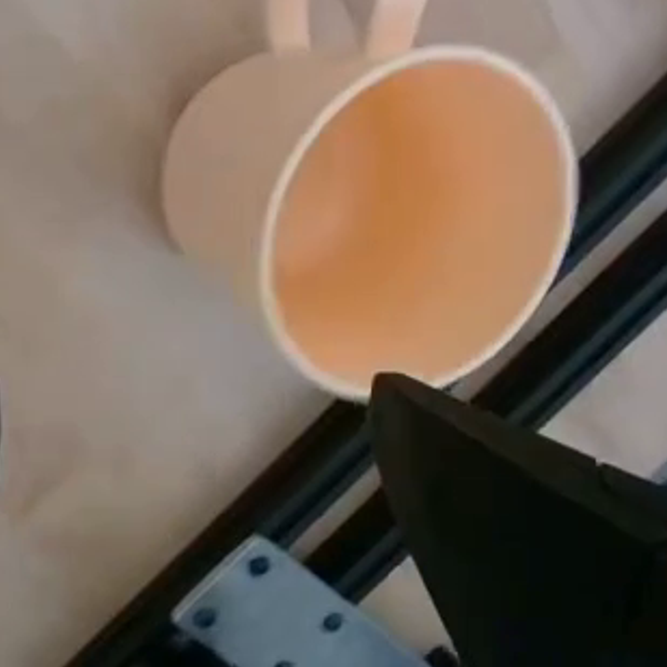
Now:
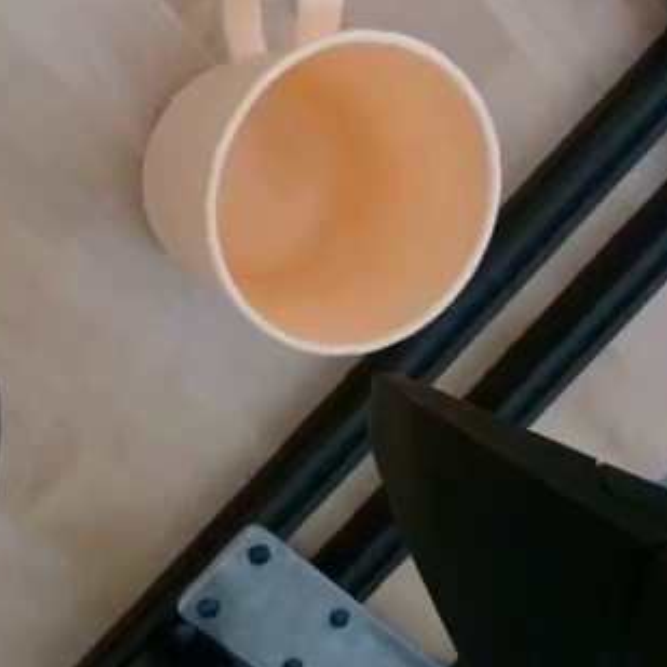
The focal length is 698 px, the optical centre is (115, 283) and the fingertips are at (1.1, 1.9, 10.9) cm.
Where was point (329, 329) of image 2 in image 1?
[362, 361]
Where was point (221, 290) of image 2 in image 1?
[259, 314]
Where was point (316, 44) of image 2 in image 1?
[399, 60]
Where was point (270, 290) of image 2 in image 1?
[304, 315]
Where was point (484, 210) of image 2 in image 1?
[554, 244]
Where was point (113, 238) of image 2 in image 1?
[125, 240]
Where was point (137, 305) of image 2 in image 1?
[145, 309]
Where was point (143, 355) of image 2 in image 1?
[148, 360]
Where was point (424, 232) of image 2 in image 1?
[480, 259]
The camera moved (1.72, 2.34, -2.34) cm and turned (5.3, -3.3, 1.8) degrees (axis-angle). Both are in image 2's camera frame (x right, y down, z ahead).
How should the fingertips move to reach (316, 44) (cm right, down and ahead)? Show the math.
In image 1: (399, 60)
Lens distortion: small
Without the rotation = (399, 60) rotated by (-5.3, 3.3, -1.8) degrees = (433, 115)
Parallax in x = 433 − 316 = 117 px
Pixels from centre = 433 − 115 = 318 px
Depth = (focal length × move right − pixels from centre × move ahead) ÷ parallax = (698 × 1.72 − 318 × (-2.34)) ÷ 117 = (1200.56 − (-744.12)) ÷ 117 = 1944.68 ÷ 117 = 16.6 cm
Right of the camera = (x − centre x) × depth ÷ focal length = (316 − 115) × 16.6 ÷ 698 = 4.8 cm
Down from the camera = (y − centre y) × depth ÷ focal length = (44 − 283) × 16.6 ÷ 698 = -5.7 cm
Offset = (right, down, depth) − fingertips = (4.8, -5.7, 16.6) − (1.1, 1.9, 10.9) = (3.7, -7.6, 5.7) cm
Between the fingers? no
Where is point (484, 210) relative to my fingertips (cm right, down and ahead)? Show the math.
In image 1: (554, 244)
Lens distortion: small
Without the rotation = (554, 244) rotated by (-5.3, 3.3, -1.8) degrees = (611, 293)
Parallax in x = 611 − 484 = 127 px
Pixels from centre = 611 − 115 = 496 px
Depth = (focal length × move right − pixels from centre × move ahead) ÷ parallax = (698 × 1.72 − 496 × (-2.34)) ÷ 127 = (1200.56 − (-1160.64)) ÷ 127 = 2361.2 ÷ 127 = 18.6 cm
Right of the camera = (x − centre x) × depth ÷ focal length = (484 − 115) × 18.6 ÷ 698 = 9.8 cm
Down from the camera = (y − centre y) × depth ÷ focal length = (210 − 283) × 18.6 ÷ 698 = -1.9 cm
Offset = (right, down, depth) − fingertips = (9.8, -1.9, 18.6) − (1.1, 1.9, 10.9) = (8.7, -3.8, 7.7) cm
Between the fingers? no
